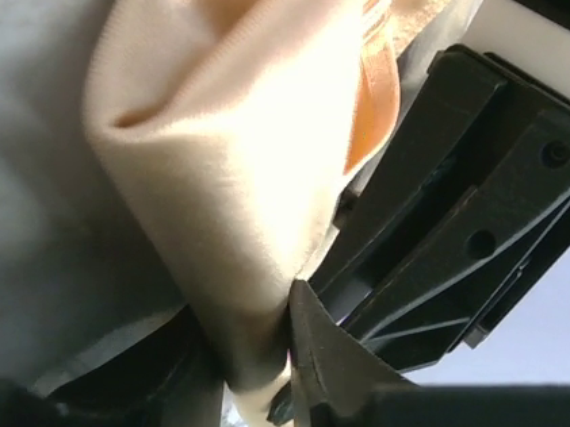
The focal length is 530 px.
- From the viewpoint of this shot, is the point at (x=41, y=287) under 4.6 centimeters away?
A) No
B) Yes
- A)
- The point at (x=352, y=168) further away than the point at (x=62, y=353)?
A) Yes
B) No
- A)
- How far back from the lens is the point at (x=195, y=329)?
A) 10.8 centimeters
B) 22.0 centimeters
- A)
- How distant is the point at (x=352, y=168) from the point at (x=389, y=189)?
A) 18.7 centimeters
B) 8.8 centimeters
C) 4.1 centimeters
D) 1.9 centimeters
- C)
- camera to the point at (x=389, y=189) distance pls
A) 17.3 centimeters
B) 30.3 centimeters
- A)
